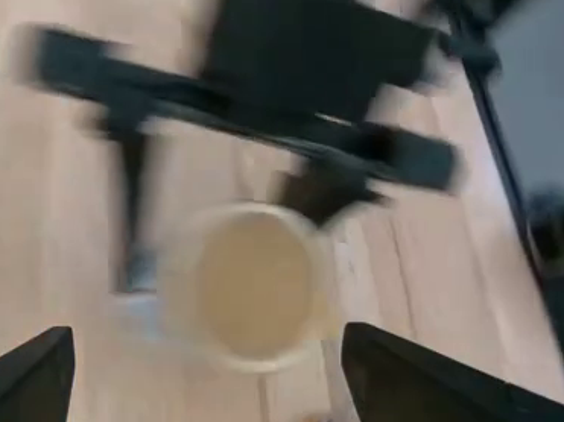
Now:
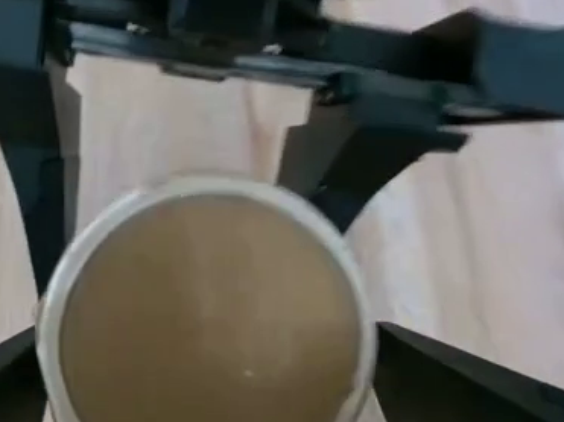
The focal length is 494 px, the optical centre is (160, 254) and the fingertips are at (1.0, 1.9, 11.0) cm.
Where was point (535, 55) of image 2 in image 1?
[437, 156]
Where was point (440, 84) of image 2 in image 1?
[375, 163]
